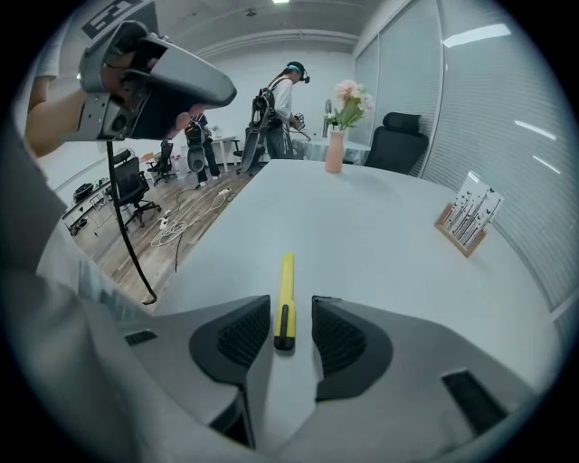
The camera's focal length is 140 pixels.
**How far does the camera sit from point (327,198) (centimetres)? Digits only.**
28.7

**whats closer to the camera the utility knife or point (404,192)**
utility knife

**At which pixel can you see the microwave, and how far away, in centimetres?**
Not found

